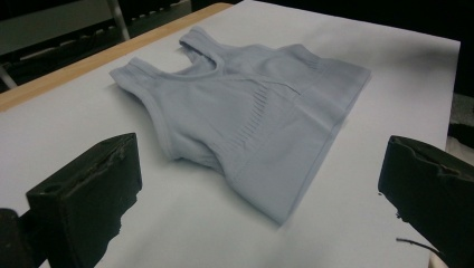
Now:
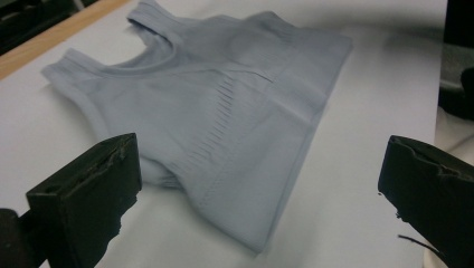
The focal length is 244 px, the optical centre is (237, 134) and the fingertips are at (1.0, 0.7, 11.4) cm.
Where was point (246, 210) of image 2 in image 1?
[272, 190]
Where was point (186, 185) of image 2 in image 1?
[223, 162]
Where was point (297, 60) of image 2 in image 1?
[322, 82]
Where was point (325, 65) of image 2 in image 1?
[346, 88]
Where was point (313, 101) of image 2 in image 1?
[334, 113]
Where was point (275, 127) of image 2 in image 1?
[300, 130]
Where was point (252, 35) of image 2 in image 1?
[283, 60]
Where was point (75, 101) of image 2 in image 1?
[136, 94]
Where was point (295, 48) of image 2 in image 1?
[320, 73]
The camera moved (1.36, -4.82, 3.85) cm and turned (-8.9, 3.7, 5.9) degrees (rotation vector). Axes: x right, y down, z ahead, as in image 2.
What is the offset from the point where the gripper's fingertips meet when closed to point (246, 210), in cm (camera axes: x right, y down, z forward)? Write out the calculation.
In image 1: (272, 190)
Lens distortion: small
With the camera's turn undone = (272, 190) rotated by (8.9, -3.7, -5.9) degrees = (259, 148)
Shift in y = 148 - 210 = -62 px
Pixels from centre = 148 - 134 = 14 px
Depth = (focal length · move down - pixels from centre · move ahead) / shift = (244 · (-4.82) - 14 · 3.85) / (-62) = (-1176.08 - 53.9) / (-62) = -1229.98 / (-62) = 19.8 cm
Right of the camera = (x - centre x) · depth / focal length = (246 - 237) · 19.8 / 244 = 0.7 cm
Down from the camera = (y - centre y) · depth / focal length = (210 - 134) · 19.8 / 244 = 6.2 cm
From the fingertips = (right, down, depth) - fingertips = (0.7, 6.2, 19.8) - (1.0, 0.7, 11.4) = (-0.3, 5.5, 8.4) cm
Between the fingers? no
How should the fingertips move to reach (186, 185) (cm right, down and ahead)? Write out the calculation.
In image 1: (223, 162)
Lens distortion: small
With the camera's turn undone = (223, 162) rotated by (8.9, -3.7, -5.9) degrees = (208, 126)
Shift in y = 126 - 185 = -59 px
Pixels from centre = 126 - 134 = -8 px
Depth = (focal length · move down - pixels from centre · move ahead) / shift = (244 · (-4.82) - (-8) · 3.85) / (-59) = (-1176.08 - (-30.8)) / (-59) = -1145.28 / (-59) = 19.4 cm
Right of the camera = (x - centre x) · depth / focal length = (186 - 237) · 19.4 / 244 = -4.1 cm
Down from the camera = (y - centre y) · depth / focal length = (185 - 134) · 19.4 / 244 = 4.1 cm
From the fingertips = (right, down, depth) - fingertips = (-4.1, 4.1, 19.4) - (1.0, 0.7, 11.4) = (-5.1, 3.4, 8.0) cm
Between the fingers? no
